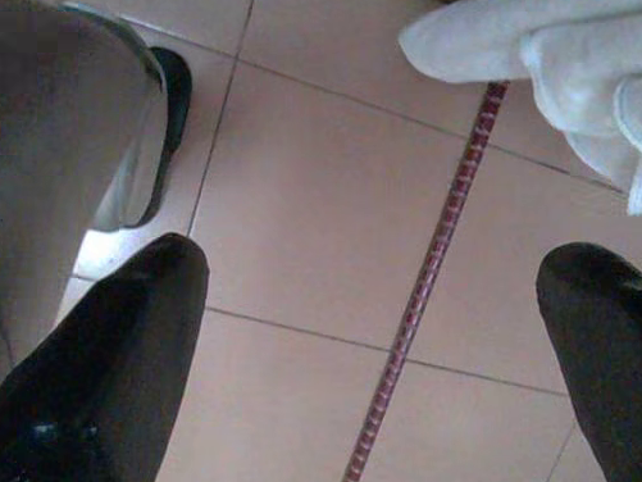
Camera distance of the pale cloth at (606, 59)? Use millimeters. 208
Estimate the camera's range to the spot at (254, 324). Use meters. 0.643
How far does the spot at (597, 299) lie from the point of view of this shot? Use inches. 3.1
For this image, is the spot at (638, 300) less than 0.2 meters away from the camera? yes
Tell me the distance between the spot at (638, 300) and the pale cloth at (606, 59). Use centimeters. 17.3
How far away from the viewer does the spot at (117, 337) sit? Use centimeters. 6.3
